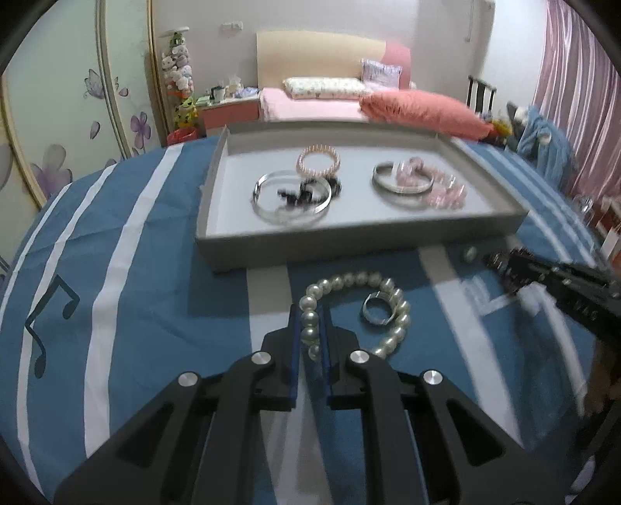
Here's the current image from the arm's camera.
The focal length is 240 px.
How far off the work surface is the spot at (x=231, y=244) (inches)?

1.1 in.

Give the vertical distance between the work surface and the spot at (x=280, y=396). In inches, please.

2.3 in.

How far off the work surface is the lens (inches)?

5.2 in.

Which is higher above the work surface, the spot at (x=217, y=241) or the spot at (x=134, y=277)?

The spot at (x=217, y=241).

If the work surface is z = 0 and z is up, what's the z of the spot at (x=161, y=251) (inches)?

0.0 in.

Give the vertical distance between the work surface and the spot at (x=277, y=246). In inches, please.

0.9 in.

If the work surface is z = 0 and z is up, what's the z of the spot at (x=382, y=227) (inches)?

1.2 in.

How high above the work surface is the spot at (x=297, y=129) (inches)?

0.7 in.

